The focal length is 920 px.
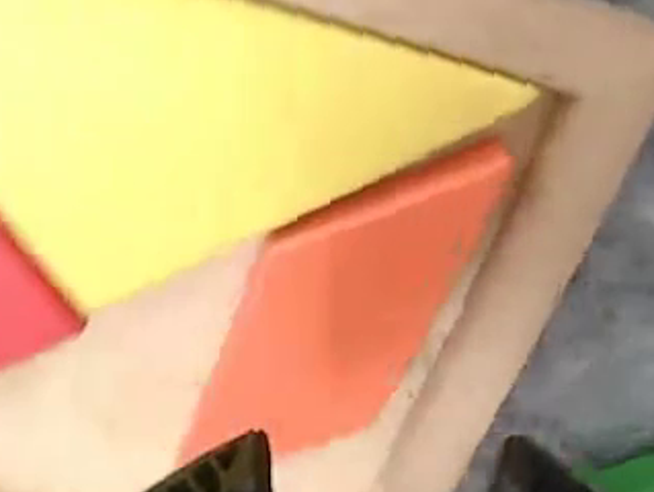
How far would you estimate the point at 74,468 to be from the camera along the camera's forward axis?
157 mm

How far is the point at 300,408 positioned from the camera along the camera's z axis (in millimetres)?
140

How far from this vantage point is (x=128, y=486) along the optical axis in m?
0.159

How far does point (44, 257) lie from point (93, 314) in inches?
0.71

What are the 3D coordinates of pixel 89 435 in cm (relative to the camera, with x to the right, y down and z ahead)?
(-4.0, 3.2, 15.3)

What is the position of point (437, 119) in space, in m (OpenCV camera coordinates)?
(0.014, -0.015, 0.114)

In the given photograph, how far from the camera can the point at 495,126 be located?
12.2cm

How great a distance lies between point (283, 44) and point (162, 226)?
0.097ft

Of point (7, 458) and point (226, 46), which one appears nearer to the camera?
point (226, 46)

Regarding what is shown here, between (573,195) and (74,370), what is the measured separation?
0.081 m

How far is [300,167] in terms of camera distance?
0.387ft

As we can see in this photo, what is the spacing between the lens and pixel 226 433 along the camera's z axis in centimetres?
14.3

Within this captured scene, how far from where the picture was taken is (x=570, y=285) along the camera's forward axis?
5.40 inches

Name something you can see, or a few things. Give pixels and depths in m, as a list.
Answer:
- square wooden tray [577, 177]: 0.119 m
- yellow triangle [128, 115]: 0.115 m

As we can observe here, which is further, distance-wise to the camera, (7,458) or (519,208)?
(7,458)

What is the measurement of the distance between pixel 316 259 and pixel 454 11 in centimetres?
3.7

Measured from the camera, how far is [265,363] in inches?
5.33

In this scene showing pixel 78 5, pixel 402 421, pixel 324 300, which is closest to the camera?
pixel 78 5
